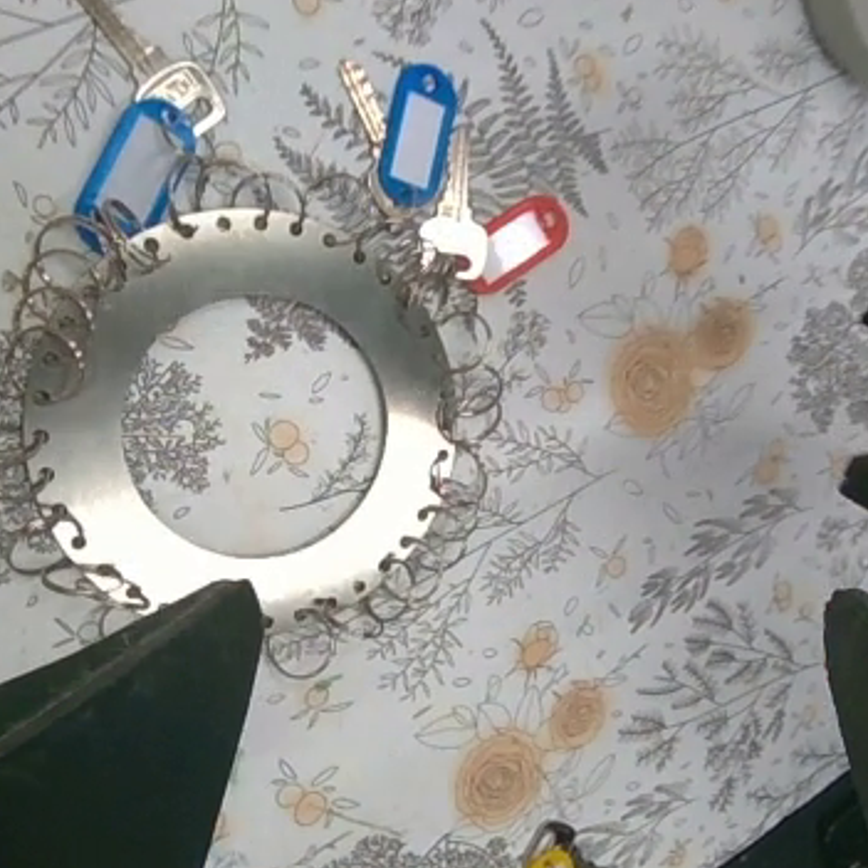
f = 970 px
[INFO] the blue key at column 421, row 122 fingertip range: 23.6 cm.
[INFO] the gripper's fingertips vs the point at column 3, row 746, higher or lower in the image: Higher.
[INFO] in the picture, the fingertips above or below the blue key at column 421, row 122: Below.
